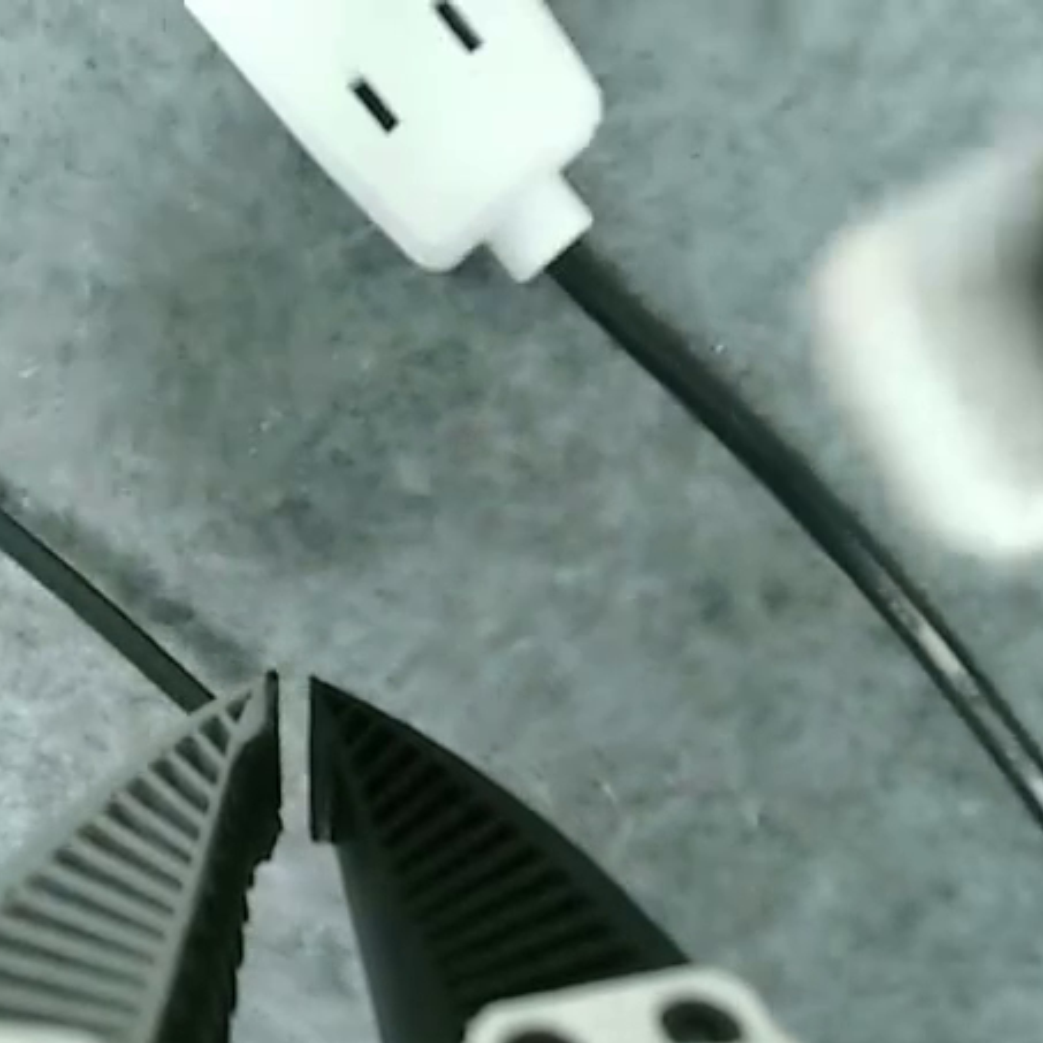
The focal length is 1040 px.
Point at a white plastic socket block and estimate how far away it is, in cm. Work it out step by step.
Location: (1000, 443)
Edge pixels: (978, 157), (978, 553)
Span in the image = 553 − 157 = 396 px
Real span ≈ 4.5 cm
Depth = focal length × real span ÷ span in the image = 1040 × 4.5 ÷ 396 = 11.8 cm
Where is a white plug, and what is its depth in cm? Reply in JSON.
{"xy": [447, 113], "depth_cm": 10.4}
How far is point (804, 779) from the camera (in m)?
0.137
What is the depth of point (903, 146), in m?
0.113
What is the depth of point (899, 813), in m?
0.139
